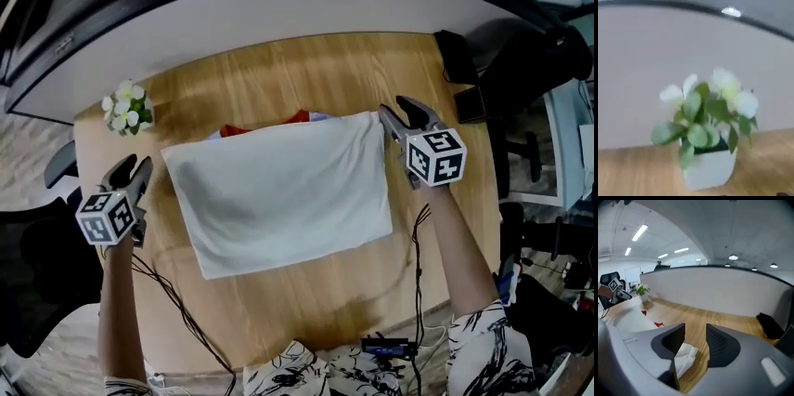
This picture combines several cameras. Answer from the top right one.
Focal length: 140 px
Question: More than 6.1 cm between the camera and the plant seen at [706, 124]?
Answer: yes

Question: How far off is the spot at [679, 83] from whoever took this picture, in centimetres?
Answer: 25.8 cm

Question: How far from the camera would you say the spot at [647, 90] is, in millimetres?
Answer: 251 mm

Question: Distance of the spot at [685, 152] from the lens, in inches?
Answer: 5.5 in

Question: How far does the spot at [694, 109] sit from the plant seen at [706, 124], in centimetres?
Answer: 1.8 cm

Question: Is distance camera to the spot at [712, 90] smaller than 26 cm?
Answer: yes

